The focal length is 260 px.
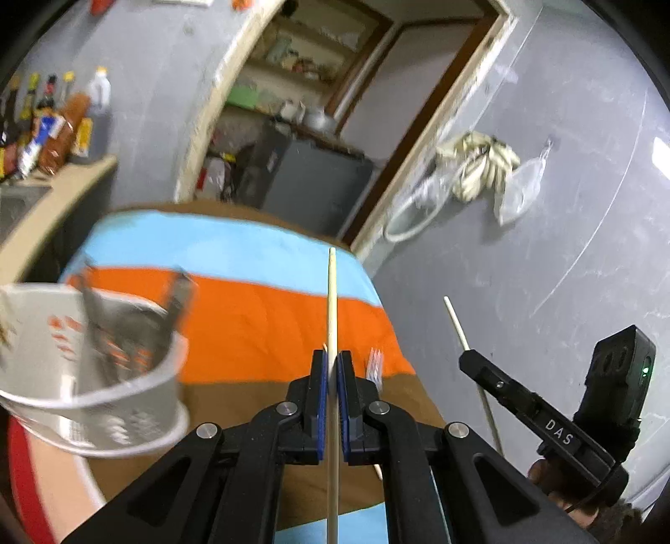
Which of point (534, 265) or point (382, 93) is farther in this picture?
point (382, 93)

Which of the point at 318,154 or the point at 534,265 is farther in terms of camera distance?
the point at 318,154

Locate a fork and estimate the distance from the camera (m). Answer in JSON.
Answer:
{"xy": [376, 364], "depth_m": 0.360}

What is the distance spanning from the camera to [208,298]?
0.297 meters

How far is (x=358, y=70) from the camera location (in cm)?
139.2

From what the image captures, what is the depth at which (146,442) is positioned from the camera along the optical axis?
13.3 centimetres

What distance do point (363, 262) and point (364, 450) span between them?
1056 mm

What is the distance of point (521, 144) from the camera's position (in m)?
0.587

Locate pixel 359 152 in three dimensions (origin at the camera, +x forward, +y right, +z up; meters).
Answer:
(1.238, 0.151, 0.746)

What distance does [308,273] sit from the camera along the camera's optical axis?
449mm

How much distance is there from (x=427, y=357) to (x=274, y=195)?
3.122ft

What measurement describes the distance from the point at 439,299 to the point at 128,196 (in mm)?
1073

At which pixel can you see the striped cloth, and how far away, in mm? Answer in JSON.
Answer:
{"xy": [251, 318], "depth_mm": 315}

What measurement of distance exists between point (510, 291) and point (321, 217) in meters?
0.987

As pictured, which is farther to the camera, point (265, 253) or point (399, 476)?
point (265, 253)

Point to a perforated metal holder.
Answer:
(105, 377)

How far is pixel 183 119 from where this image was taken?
47.6cm

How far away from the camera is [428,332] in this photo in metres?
0.890

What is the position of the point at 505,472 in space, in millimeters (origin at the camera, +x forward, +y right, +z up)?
(43, 46, -48)

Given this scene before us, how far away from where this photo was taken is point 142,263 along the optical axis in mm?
270
